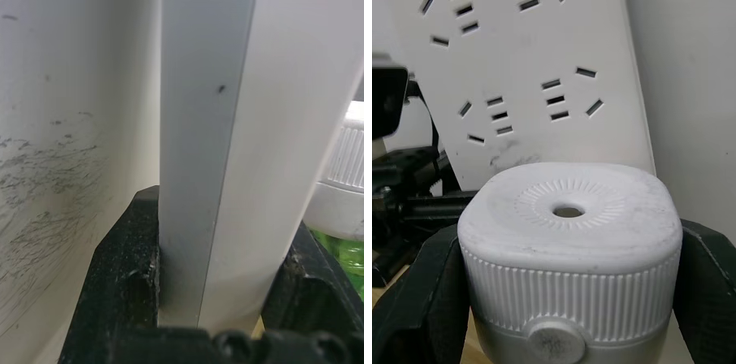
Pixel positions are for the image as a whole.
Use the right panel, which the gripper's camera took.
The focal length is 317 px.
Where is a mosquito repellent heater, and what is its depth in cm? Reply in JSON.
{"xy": [567, 259], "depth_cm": 6.6}
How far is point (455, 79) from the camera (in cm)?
12.2
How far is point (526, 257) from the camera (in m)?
0.068
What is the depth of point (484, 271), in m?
0.072
